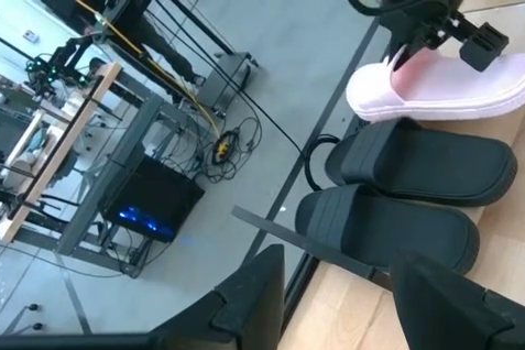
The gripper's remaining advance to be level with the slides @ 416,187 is twenty-eight centimetres.
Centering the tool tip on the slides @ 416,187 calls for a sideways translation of eleven centimetres to the right.
